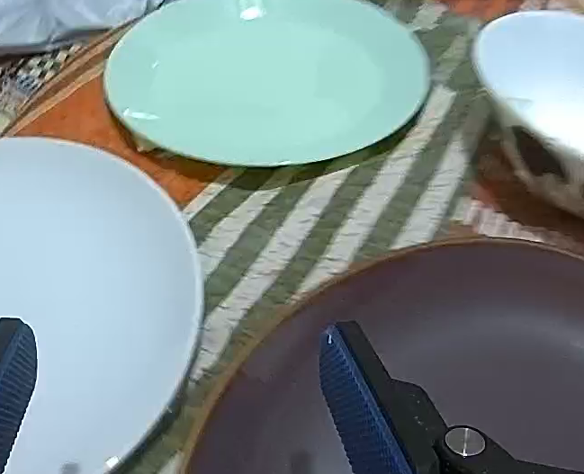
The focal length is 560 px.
- Is the camera more than 40 centimeters away from pixel x=570, y=119? (yes/no)
- No
- Tell me the distance from the viewpoint to pixel x=299, y=462.
- Approximately 16.2 centimeters
- What is the distance between the camera and pixel x=391, y=401?
- Approximately 9.1 centimeters
- What's the spatial distance between pixel x=176, y=210 and pixel x=97, y=339?
- Approximately 6.4 centimeters
- what is distance of pixel x=30, y=56 to the camera
- Approximately 63.0 centimeters
- Can you tell me which is farther away, pixel x=498, y=406 or pixel x=176, y=210?
- Pixel x=176, y=210
